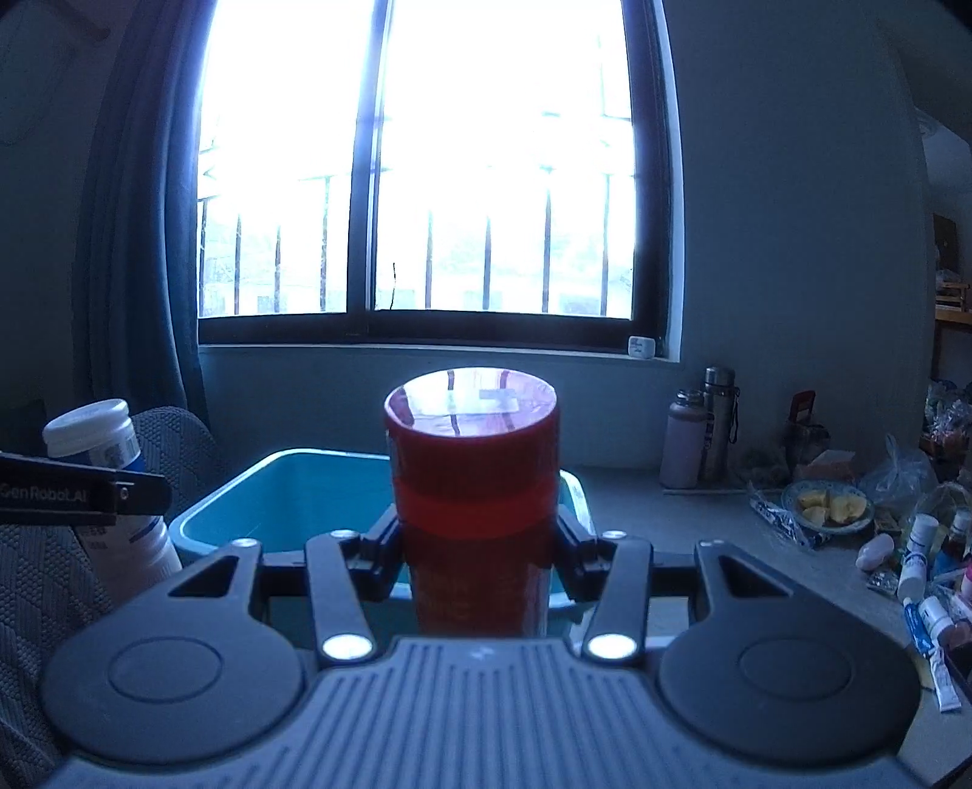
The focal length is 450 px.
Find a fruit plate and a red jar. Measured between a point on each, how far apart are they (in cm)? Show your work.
Fruit plate: at (835, 488), depth ≈ 68.3 cm
Red jar: at (474, 436), depth ≈ 9.1 cm
Offset across the image ≈ 70.3 cm
Depth offset = 68.3 - 9.1 = 59.2 cm
Total distance = sqrt(offset across the image^2 + depth offset^2) = sqrt(70.3^2 + 59.2^2) = 91.9 cm
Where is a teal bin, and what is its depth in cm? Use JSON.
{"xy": [298, 494], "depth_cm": 45.7}
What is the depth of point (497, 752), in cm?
3.8
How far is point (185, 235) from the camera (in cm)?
86.3
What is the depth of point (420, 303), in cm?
111.1
